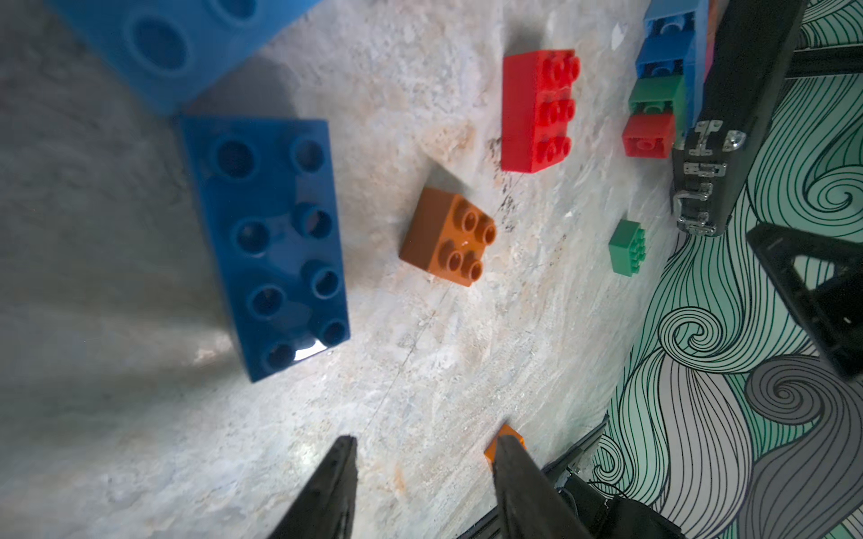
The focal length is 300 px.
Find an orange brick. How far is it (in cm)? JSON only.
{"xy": [451, 234], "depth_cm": 12.4}
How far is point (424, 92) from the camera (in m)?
0.12
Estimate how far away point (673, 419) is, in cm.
64.2
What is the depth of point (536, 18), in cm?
15.0
